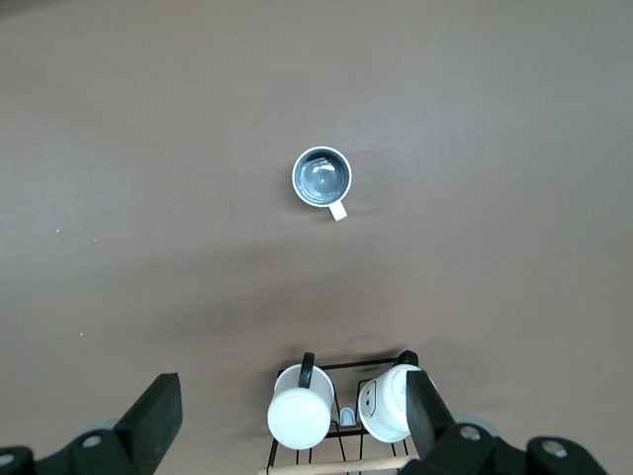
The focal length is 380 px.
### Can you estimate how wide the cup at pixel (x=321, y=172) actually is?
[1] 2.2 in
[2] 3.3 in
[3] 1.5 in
2

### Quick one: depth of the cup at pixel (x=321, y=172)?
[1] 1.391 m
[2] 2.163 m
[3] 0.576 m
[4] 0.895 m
3

